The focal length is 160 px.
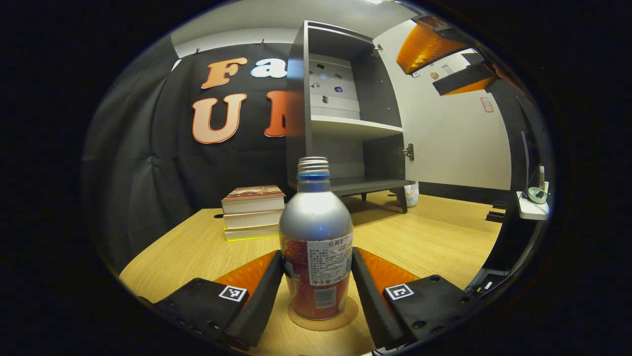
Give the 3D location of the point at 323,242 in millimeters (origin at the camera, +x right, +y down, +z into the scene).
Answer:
(6, 49, 105)

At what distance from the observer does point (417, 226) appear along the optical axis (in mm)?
382

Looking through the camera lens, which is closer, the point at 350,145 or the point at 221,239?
the point at 221,239

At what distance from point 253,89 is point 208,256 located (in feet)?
2.858

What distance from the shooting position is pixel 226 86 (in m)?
0.631

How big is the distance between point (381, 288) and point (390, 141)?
563mm

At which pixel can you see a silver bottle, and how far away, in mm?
(316, 237), 105 mm

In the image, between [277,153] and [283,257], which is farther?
[277,153]

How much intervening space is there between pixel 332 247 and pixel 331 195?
0.156 ft

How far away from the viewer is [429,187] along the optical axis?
2.295 feet

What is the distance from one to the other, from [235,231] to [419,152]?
0.595 meters

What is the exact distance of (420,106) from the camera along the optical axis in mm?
360

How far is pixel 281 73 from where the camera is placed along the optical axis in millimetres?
717

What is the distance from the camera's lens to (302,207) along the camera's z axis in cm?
11.7

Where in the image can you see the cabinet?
[340,129]

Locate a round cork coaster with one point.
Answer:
(323, 324)

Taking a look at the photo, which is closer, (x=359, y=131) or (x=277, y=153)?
(x=359, y=131)

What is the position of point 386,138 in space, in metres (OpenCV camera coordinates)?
(0.275, -0.184, 0.536)

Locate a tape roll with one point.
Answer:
(535, 196)

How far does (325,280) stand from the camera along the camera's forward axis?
0.105 metres

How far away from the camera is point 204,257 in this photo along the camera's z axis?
0.835 feet
